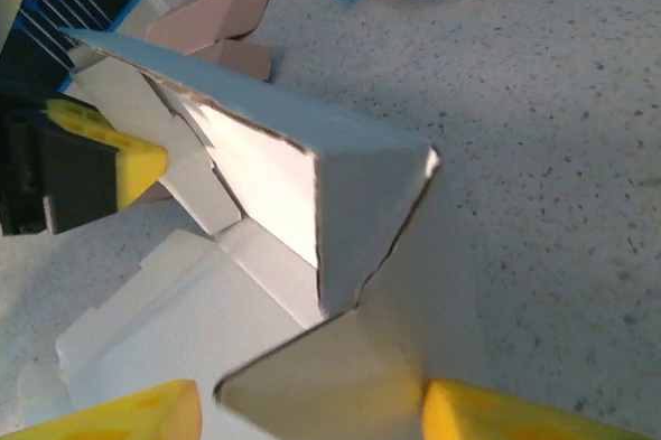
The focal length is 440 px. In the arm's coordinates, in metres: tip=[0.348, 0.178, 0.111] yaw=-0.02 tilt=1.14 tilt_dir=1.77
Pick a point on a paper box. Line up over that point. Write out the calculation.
Paper box: pixel (338, 286)
Going straight down, the gripper lands at: (310, 402)
Gap right in the image ~ 0.015 m
Gap up in the image ~ 0.014 m
Image right, in the arm's axes = (cos(yaw), sin(yaw)) = (cos(-0.02), sin(-0.02)) = (1.000, -0.020)
Image up, in the arm's axes = (-sin(yaw), cos(yaw)) = (0.020, 1.000)
Move = gap right * image right + gap up * image up = 0.015 * (1.000, -0.020) + 0.014 * (0.020, 1.000) = (0.015, 0.014) m
Goal = tip + move = (0.348, 0.178) + (0.015, 0.014) = (0.363, 0.192) m
Length of the move = sqrt(0.015**2 + 0.014**2) = 0.021 m
Lined up to begin with (within 0.02 m)? 0.021 >= 0.02, so no
